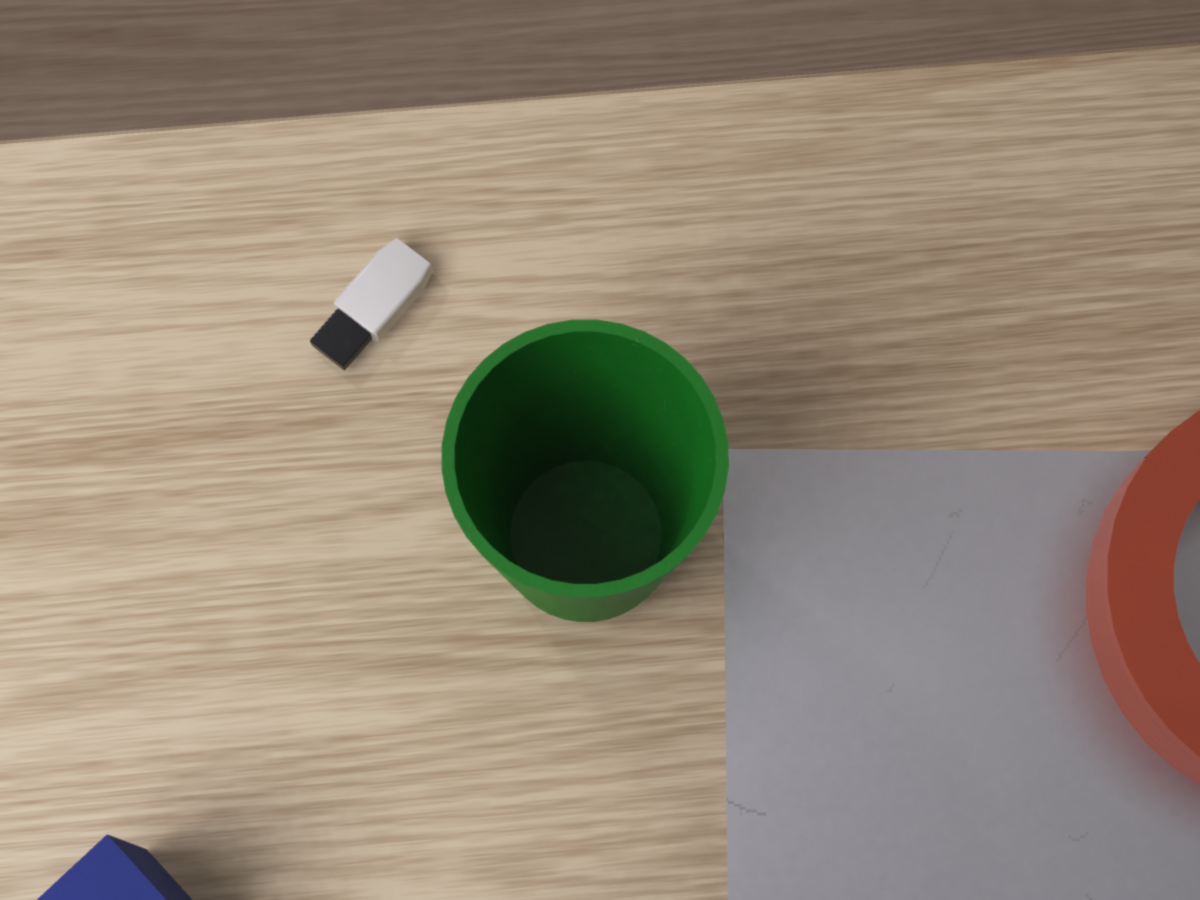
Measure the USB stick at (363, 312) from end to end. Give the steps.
Physical span ≈ 3.8 cm
Opposite edges: (326, 356), (415, 252)
Apparent span = √((415 - 326)² + (356 - 252)²) = 137 px
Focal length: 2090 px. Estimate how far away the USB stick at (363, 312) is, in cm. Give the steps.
Distance from the camera = focal length × physical span / apparent span = 2090 × 3.8 / 137 = 58.0 cm
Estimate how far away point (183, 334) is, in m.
0.574
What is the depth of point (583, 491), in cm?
55.9
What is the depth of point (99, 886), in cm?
49.1
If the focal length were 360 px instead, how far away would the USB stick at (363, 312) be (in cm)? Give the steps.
Distance from the camera = focal length × physical span / apparent span = 360 × 3.8 / 137 = 10.0 cm
